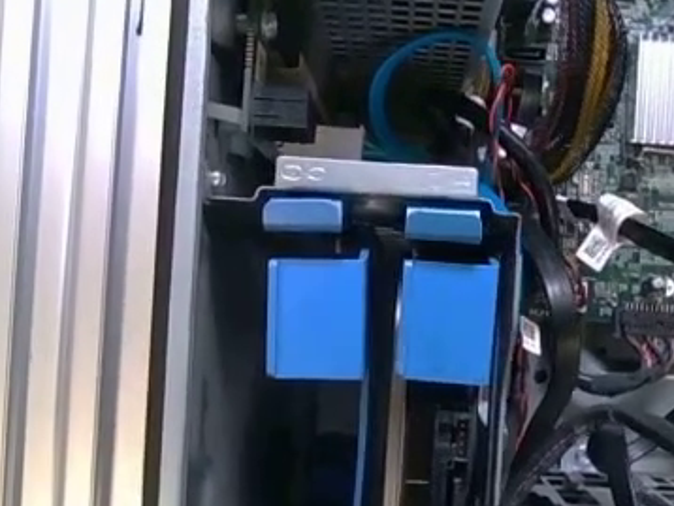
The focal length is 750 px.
> Do you think the spot at pixel (413,79) or the disk near (447,322) is closer to the camera?
the disk near (447,322)
> Depth of the spot at pixel (543,96) from the viewer? No need to be exact.
about 28 cm
> How far off is the spot at pixel (42,78) from whoever took this picture? No need to be exact.
about 34 cm
